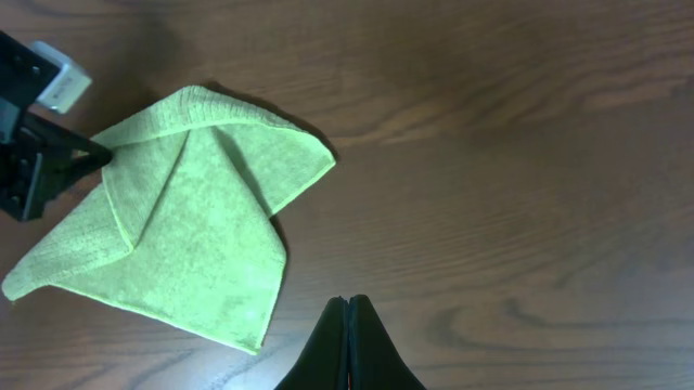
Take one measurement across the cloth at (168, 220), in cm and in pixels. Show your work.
Actual size: about 24.1 cm
Edges: (132, 311), (220, 94)
Apparent size = sqrt((220 - 132)^2 + (311 - 94)^2) = 234 px
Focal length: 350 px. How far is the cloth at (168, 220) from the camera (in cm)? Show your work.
Distance from the camera = focal length * actual size / apparent size = 350 * 24.1 / 234 = 36.0 cm
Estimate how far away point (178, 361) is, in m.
0.354
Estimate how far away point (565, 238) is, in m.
0.365
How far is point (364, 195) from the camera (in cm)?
37.5
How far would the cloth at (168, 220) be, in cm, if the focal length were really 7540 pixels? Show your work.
Distance from the camera = focal length * actual size / apparent size = 7540 * 24.1 / 234 = 776.6 cm
